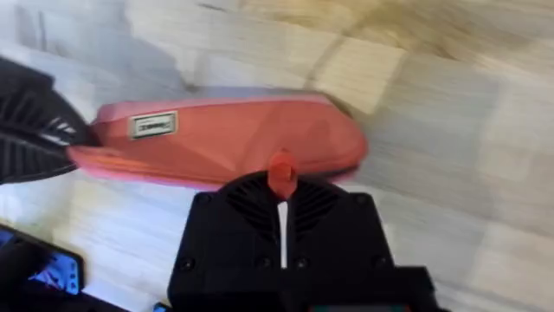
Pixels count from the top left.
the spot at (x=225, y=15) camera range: 316 mm.
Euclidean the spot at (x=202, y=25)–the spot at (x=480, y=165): 306 mm.
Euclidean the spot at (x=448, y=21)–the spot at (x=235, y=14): 195 mm.
